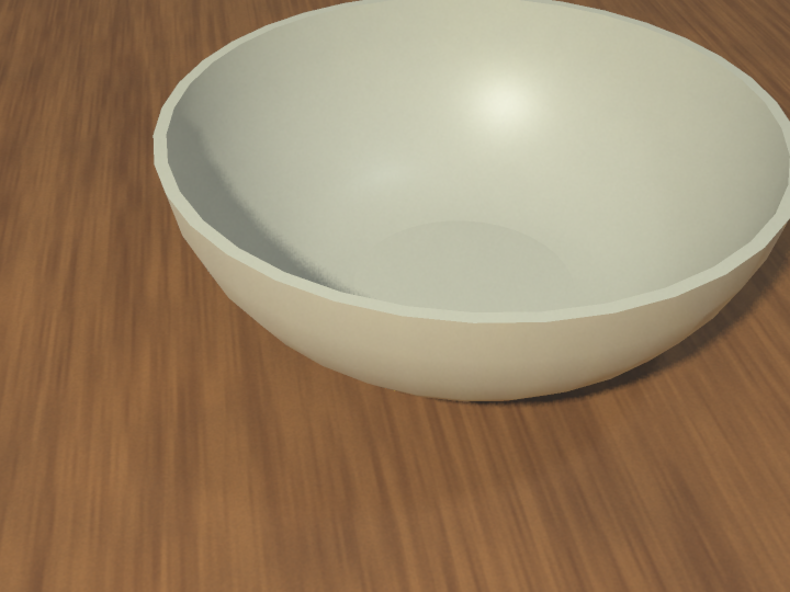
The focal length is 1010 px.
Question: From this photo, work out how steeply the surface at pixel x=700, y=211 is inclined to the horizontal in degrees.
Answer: 57

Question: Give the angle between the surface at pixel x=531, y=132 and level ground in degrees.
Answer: 47

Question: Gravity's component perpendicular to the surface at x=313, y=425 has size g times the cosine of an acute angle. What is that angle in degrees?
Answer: 0

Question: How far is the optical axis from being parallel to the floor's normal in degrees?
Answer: 51

